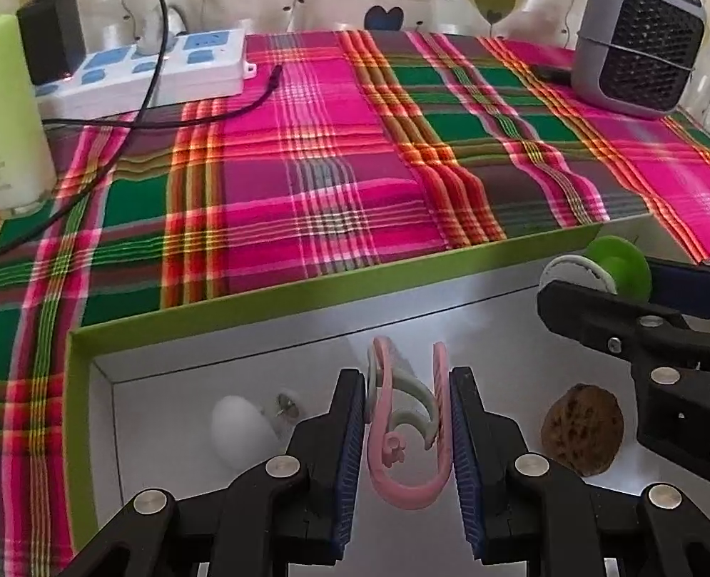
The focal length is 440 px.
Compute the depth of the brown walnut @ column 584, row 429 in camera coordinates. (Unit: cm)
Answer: 12.0 centimeters
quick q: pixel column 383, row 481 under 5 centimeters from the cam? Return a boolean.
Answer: False
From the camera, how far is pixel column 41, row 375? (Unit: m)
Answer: 0.143 meters
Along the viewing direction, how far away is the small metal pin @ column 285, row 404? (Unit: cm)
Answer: 14.4 centimeters
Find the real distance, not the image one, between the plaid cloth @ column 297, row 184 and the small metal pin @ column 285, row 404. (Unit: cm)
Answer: 11.5 centimeters
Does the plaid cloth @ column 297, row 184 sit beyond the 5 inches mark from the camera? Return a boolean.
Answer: True
